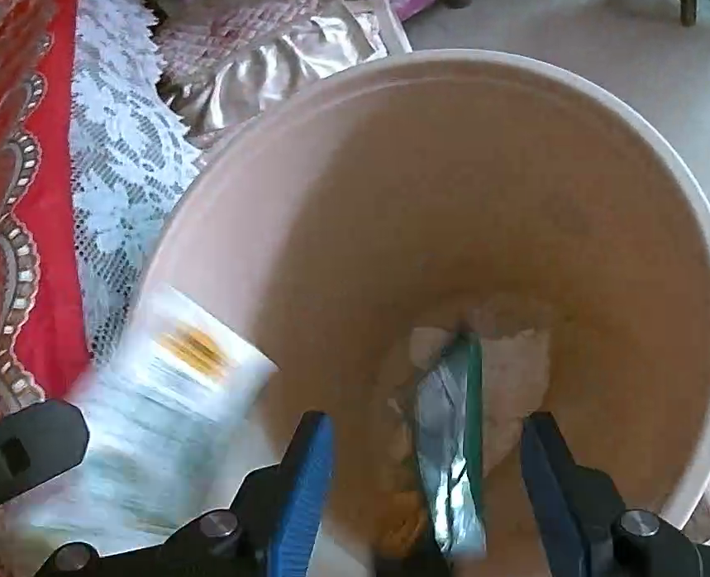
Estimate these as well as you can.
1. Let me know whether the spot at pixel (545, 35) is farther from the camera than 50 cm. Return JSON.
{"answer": true}
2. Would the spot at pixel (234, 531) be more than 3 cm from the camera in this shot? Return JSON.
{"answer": true}
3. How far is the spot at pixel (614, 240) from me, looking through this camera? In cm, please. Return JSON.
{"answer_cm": 23.2}
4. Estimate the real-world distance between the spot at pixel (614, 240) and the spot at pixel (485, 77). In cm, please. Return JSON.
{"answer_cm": 10.3}
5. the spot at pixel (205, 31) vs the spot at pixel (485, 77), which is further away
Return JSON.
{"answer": "spot at pixel (205, 31)"}
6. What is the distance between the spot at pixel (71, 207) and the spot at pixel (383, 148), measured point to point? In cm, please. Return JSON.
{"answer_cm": 20.1}
